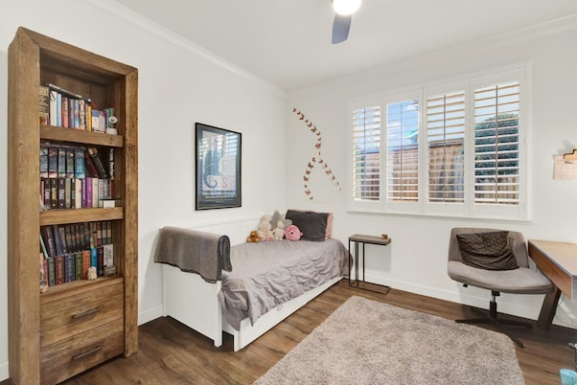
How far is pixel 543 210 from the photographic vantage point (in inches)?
96.4

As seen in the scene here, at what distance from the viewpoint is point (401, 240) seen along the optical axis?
3178 mm

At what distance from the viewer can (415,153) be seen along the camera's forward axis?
3.05m

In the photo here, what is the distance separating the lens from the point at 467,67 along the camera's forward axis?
277 cm

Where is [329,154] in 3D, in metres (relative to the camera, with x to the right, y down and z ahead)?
(0.58, -0.54, 3.74)

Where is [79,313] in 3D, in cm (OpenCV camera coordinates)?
(-135, 78, 170)

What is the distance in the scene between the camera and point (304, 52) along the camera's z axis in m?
2.90

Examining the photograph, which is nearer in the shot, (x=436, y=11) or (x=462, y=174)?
(x=436, y=11)

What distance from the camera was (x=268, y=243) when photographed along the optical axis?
3.28m

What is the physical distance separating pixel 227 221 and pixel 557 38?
3.76 m

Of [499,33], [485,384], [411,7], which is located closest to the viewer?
[485,384]

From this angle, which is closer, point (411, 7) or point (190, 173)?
point (411, 7)

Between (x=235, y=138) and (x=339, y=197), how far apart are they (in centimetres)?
162

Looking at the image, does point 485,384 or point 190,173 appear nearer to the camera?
point 485,384

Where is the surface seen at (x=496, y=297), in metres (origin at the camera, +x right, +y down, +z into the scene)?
(1.98, 1.00, 2.51)

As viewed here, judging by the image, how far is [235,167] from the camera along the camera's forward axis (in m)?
3.32

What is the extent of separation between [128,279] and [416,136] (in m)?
3.15

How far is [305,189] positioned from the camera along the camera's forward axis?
399 centimetres

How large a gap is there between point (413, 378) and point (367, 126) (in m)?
2.67

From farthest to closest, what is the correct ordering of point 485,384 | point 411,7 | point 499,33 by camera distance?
point 499,33 → point 411,7 → point 485,384

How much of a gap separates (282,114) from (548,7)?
303 cm

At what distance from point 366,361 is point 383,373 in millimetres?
146

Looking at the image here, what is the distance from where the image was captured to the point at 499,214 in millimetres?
2618
